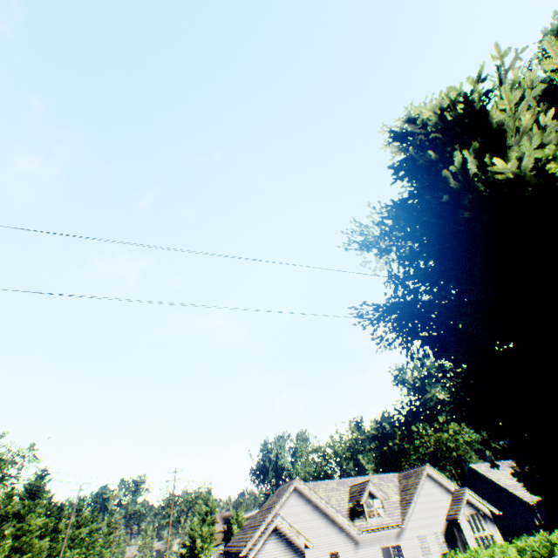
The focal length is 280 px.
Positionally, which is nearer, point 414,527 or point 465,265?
point 465,265

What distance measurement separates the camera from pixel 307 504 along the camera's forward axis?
82.5ft

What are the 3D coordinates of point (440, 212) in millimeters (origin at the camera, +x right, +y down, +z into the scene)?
(2211, -912, 3814)

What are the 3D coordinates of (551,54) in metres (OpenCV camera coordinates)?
(3.17, -2.61, 3.24)

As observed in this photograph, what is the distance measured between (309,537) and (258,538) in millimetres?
4806

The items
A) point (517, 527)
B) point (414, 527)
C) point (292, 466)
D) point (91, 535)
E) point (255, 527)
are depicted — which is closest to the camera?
point (255, 527)

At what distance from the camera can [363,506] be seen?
87.2ft

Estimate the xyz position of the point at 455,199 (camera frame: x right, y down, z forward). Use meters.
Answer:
(2.19, -0.99, 3.46)

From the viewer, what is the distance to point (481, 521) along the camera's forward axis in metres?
27.2

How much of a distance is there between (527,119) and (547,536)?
1229 inches

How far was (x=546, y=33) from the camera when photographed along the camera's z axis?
620 centimetres

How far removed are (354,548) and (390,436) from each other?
64713mm

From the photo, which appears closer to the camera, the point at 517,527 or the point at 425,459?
the point at 517,527

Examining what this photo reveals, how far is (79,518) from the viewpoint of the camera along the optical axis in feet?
147

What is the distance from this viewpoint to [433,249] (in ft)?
12.5

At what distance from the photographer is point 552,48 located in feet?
10.6

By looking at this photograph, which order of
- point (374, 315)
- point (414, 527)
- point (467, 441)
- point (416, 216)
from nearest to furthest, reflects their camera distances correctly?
point (416, 216), point (374, 315), point (414, 527), point (467, 441)

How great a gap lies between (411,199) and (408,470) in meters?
38.2

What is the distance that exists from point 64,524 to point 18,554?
709 inches

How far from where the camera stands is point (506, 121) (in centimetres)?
370

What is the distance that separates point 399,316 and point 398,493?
32.8 meters

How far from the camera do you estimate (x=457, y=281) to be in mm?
3984

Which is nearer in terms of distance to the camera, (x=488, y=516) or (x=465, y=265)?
(x=465, y=265)
